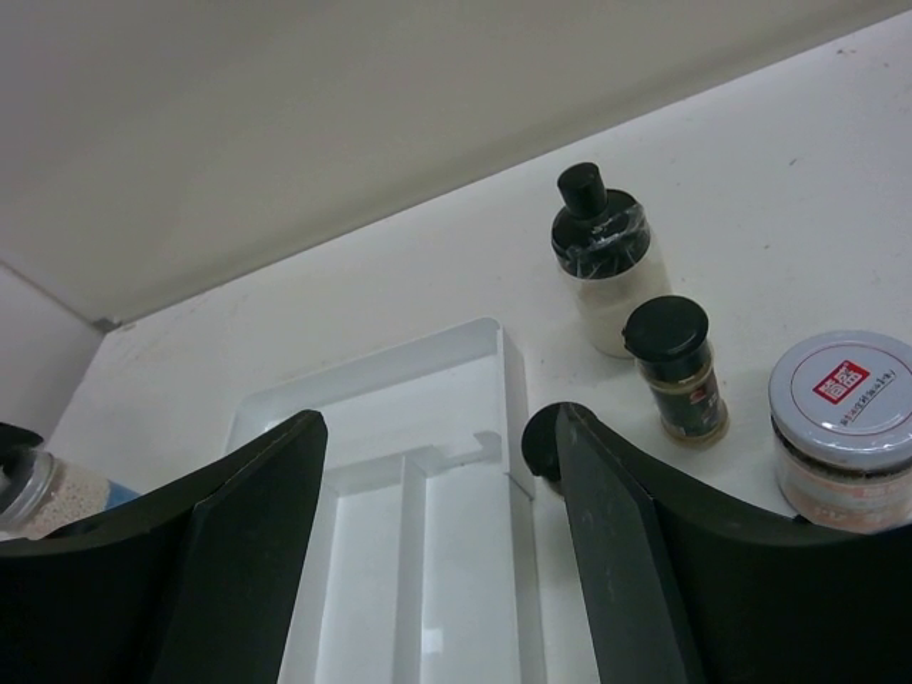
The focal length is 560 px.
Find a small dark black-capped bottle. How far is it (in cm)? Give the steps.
Location: (666, 334)
Endpoints: (644, 378), (711, 364)
Apparent size = √((711 - 644)² + (378 - 364)²) = 68 px
True size ≈ 3.4 cm
Depth = focal length · true size / apparent size = 560 · 3.4 / 68 = 28.0 cm
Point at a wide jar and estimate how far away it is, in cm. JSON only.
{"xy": [841, 388], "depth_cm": 23.2}
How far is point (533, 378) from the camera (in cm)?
43.0
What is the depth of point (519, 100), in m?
0.579
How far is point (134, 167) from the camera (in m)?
0.658
